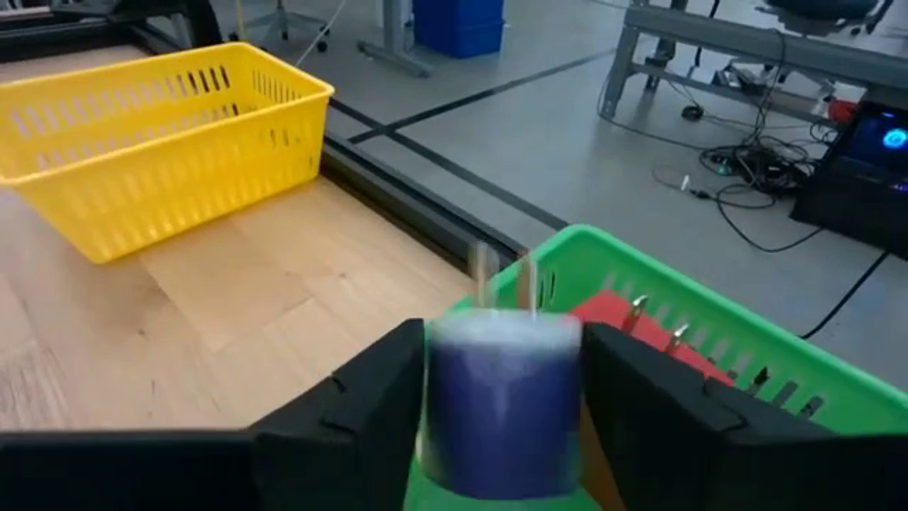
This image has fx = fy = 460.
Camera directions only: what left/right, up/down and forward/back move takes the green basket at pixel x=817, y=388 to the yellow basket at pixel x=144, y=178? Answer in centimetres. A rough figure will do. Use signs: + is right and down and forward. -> -24, -7, +8
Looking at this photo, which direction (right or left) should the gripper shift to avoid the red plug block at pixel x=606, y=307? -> left
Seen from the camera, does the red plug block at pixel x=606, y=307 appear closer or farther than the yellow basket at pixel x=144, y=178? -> closer
